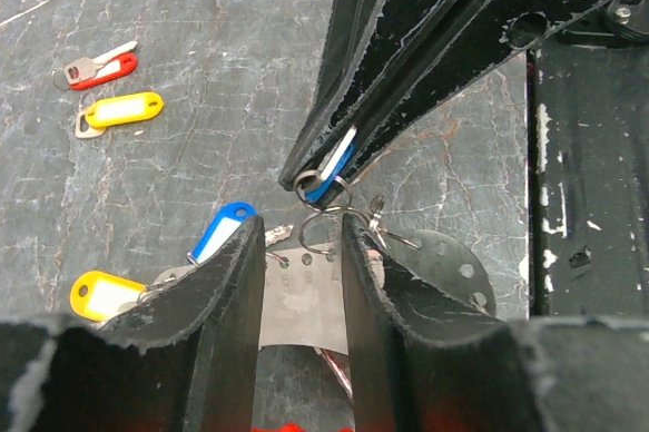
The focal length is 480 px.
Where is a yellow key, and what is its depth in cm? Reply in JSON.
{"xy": [133, 108], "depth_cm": 29.9}
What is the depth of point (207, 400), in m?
0.062
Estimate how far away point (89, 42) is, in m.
0.353
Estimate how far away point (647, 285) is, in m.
0.207
